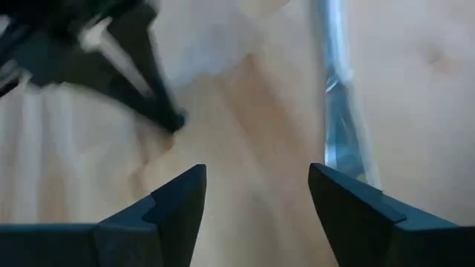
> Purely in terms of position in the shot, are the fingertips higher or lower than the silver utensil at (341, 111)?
lower
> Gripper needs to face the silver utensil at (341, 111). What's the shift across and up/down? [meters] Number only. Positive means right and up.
[0.048, 0.020]
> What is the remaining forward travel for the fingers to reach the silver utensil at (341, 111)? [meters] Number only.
0.035
